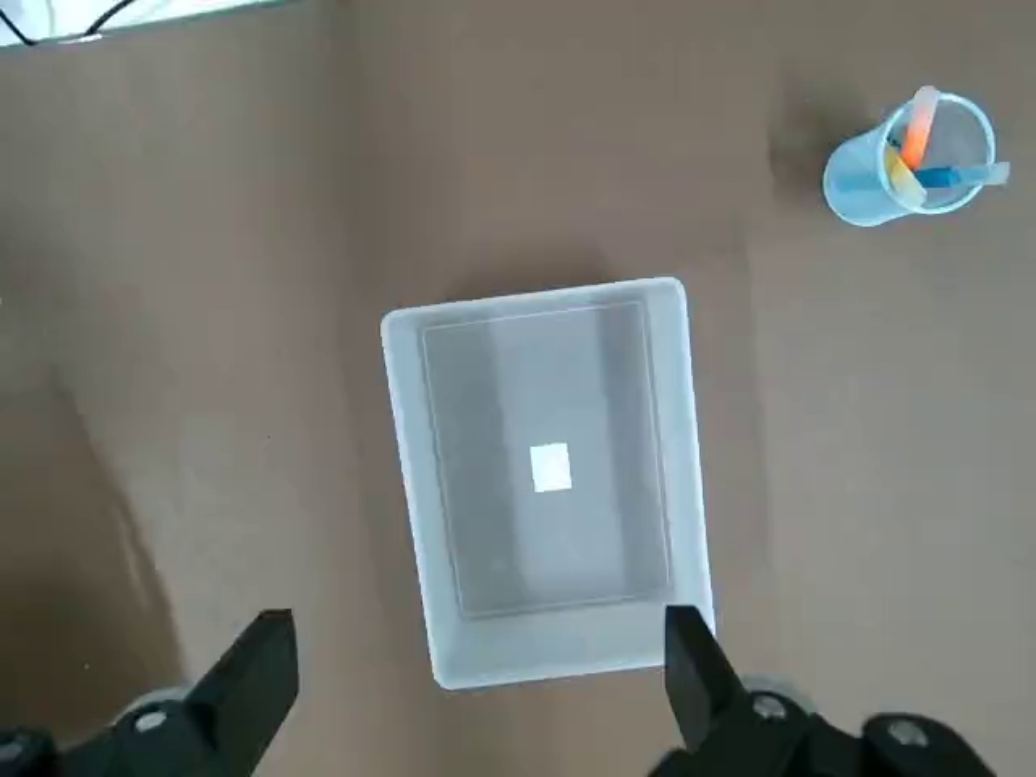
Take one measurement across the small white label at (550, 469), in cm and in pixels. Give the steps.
Real size ≈ 4.4 cm
Opposite edges: (548, 444), (552, 489)
Size in pixels = √((552 − 548)² + (489 − 444)²) = 45 px
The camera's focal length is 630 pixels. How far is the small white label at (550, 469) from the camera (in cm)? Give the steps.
Depth = focal length × real size ÷ size in pixels = 630 × 4.4 ÷ 45 = 61.6 cm
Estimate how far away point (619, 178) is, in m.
0.571
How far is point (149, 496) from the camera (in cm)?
61.3
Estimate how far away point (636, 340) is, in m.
0.588
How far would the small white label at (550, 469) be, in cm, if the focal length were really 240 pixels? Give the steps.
Depth = focal length × real size ÷ size in pixels = 240 × 4.4 ÷ 45 = 23.5 cm
